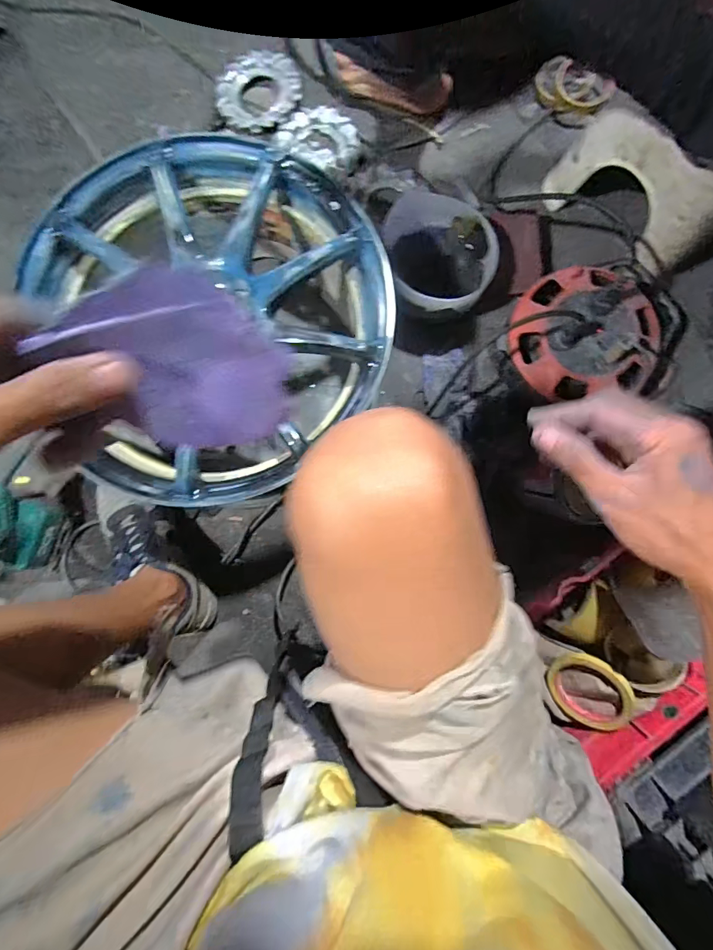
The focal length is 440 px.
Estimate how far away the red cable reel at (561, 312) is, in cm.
61.0
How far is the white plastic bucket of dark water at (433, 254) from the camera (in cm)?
64.4
